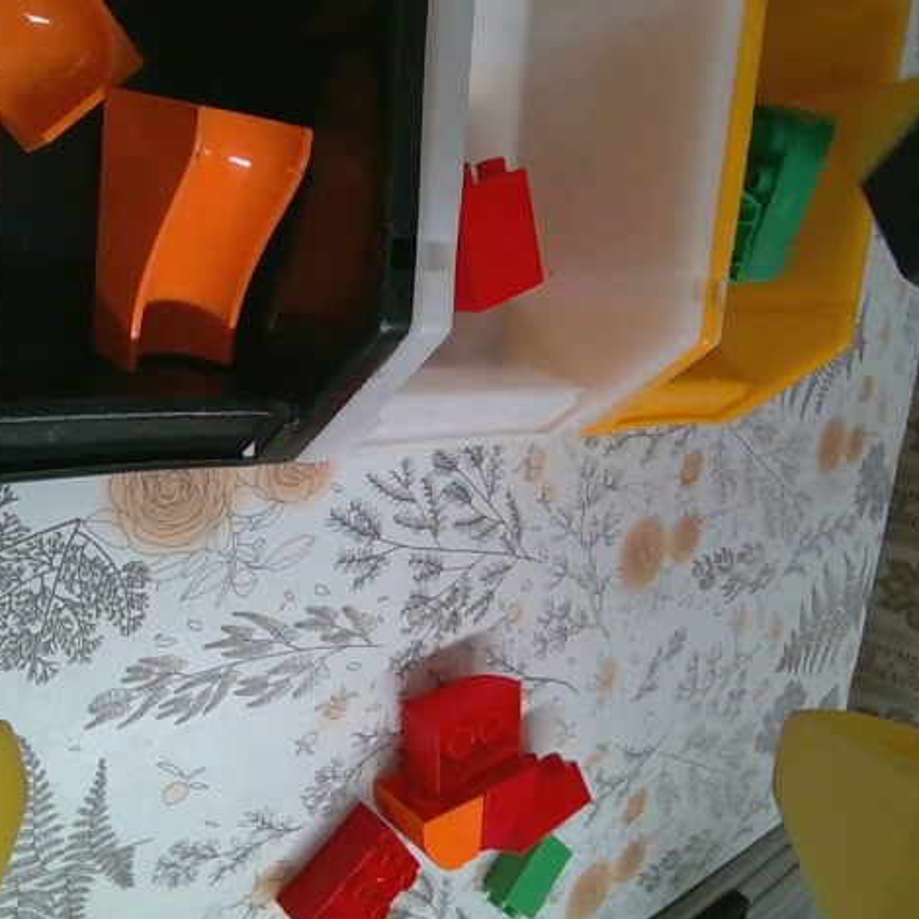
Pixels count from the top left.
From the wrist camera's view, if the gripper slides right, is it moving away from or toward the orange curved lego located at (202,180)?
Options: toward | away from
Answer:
away from
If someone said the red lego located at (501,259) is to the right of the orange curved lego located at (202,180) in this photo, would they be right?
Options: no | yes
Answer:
yes
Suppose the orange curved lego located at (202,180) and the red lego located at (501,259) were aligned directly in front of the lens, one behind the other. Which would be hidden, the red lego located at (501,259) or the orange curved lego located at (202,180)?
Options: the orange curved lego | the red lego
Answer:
the red lego
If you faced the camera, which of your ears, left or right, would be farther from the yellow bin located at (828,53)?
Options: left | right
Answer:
right
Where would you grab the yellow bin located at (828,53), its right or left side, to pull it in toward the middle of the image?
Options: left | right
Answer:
left
